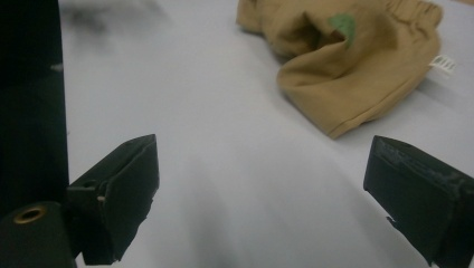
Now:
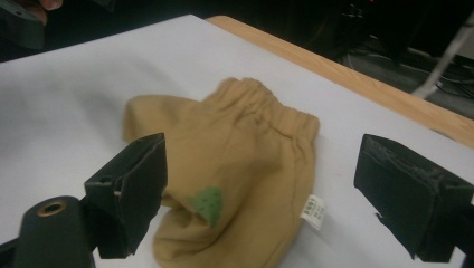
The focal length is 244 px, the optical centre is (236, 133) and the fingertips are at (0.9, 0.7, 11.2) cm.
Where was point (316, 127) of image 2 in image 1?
[440, 15]
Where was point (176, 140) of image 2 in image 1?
out of view
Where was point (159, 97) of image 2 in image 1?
out of view
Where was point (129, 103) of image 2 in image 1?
out of view
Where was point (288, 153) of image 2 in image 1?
[405, 36]
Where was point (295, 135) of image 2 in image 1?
[415, 20]
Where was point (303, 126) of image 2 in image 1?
[425, 12]
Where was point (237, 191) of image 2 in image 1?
[364, 36]
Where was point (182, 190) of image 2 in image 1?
[322, 12]
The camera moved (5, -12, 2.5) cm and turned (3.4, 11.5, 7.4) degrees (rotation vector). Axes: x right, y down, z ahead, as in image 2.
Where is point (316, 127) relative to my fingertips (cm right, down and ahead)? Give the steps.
In image 1: (440, 15)
Lens distortion: small
Without the rotation = (440, 15) rotated by (-3.4, -11.5, -7.4) degrees = (351, 27)
Parallax in y = 27 - 127 = -100 px
Pixels from centre = 27 - 133 = -106 px
Depth = (focal length * move down - pixels from centre * move ahead) / parallax = (244 * (-12) - (-106) * 2.5) / (-100) = (-2928 - (-265)) / (-100) = -2663 / (-100) = 26.6 cm
Right of the camera = (x - centre x) * depth / focal length = (316 - 236) * 26.6 / 244 = 8.7 cm
Down from the camera = (y - centre y) * depth / focal length = (127 - 133) * 26.6 / 244 = -0.7 cm
From the fingertips = (right, down, depth) - fingertips = (8.7, -0.7, 26.6) - (0.9, 0.7, 11.2) = (7.8, -1.4, 15.4) cm
Would closing now pinch that exact spot? no
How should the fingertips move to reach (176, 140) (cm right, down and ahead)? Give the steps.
In image 1: out of view, so can't triangulate
Estimated depth: about 19.5 cm
Right of the camera = (x - centre x) * depth / focal length = (176 - 236) * 19.5 / 244 = -4.8 cm
Down from the camera = (y - centre y) * depth / focal length = (140 - 133) * 19.5 / 244 = 0.6 cm
From the fingertips = (right, down, depth) - fingertips = (-4.8, 0.6, 19.5) - (0.9, 0.7, 11.2) = (-5.7, -0.1, 8.3) cm
Would closing now pinch that exact spot? no
